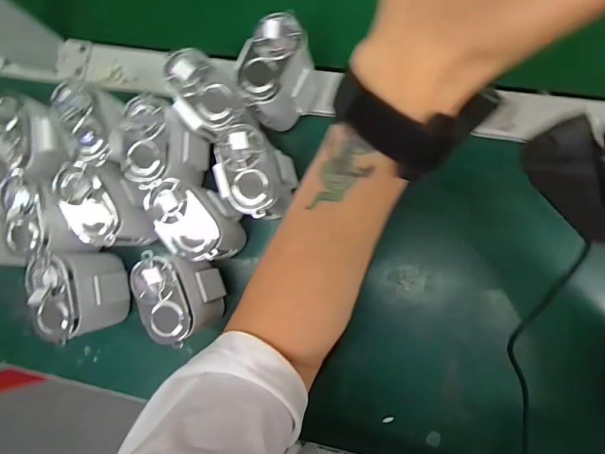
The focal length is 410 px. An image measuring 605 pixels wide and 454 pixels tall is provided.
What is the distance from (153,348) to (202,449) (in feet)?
0.968

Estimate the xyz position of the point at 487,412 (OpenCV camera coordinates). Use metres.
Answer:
(0.164, 0.165, 0.363)

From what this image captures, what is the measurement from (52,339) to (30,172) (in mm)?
138

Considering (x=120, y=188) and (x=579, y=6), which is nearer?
(x=579, y=6)

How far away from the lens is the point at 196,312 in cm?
32.3

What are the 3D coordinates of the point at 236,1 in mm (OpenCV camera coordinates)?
(-100, -341, 617)

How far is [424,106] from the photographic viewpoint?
0.584 feet

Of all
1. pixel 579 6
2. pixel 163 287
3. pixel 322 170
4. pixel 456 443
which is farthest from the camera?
pixel 456 443

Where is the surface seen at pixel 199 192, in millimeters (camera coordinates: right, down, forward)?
(-82, -28, 325)

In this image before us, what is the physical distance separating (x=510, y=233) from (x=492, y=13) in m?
0.265

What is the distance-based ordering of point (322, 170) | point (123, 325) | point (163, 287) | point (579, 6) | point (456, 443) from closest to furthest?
point (579, 6) → point (322, 170) → point (163, 287) → point (456, 443) → point (123, 325)

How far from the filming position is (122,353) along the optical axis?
1.481ft

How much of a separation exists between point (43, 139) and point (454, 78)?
333 mm

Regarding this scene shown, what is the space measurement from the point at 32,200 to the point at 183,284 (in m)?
0.139

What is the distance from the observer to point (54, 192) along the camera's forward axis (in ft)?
1.076

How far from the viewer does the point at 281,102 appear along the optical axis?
0.363 metres

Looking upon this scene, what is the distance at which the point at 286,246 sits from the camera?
10.31 inches

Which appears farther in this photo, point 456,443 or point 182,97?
point 456,443

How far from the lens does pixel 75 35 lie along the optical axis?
0.418 meters

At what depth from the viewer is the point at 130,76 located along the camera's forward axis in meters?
0.415

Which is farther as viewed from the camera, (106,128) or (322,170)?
(106,128)

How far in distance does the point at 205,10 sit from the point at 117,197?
1.230 ft

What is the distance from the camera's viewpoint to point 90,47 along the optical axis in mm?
425
